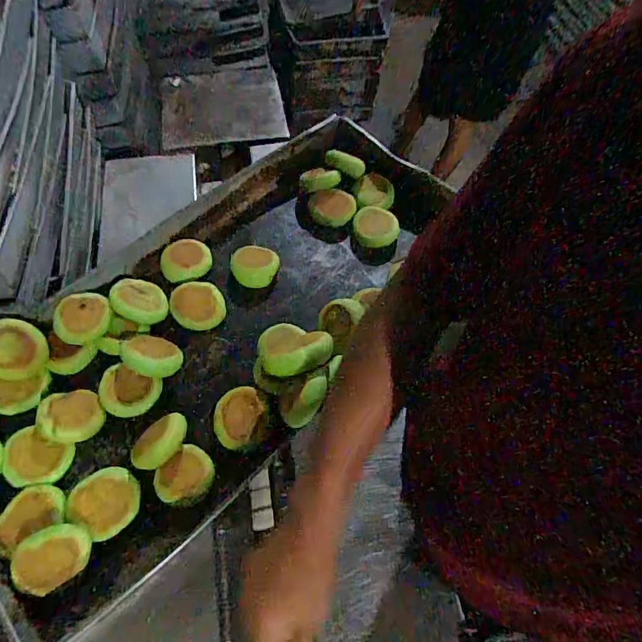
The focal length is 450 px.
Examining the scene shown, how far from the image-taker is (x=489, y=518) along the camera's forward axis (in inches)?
21.14

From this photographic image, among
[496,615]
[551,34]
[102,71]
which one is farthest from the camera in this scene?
[102,71]

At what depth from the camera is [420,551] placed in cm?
53.5

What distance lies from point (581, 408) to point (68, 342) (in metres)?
0.669

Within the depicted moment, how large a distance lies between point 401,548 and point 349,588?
0.253 ft

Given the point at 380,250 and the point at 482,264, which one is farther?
the point at 380,250

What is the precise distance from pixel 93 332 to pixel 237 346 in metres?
0.198

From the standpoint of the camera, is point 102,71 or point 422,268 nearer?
point 422,268

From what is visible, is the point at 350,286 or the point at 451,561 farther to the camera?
the point at 350,286

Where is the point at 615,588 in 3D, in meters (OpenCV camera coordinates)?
(0.312, 0.285, 0.477)

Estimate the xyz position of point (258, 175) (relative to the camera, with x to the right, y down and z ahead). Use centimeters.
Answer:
(-10.8, -25.0, 77.4)

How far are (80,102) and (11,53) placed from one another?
0.752 feet

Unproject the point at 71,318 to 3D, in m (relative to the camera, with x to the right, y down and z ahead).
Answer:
(-0.344, -0.003, 0.619)

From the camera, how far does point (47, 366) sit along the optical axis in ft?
2.001

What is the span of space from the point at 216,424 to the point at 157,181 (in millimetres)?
521

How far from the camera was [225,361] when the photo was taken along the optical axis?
0.651 meters

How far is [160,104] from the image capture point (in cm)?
102.0

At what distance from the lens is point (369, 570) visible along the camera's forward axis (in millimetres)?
533

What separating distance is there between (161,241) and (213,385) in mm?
251

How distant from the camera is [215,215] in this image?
0.757m

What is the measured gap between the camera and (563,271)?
53.6cm

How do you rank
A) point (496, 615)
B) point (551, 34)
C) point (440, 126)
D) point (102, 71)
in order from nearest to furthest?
point (496, 615) → point (551, 34) → point (440, 126) → point (102, 71)

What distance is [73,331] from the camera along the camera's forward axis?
24.40 inches
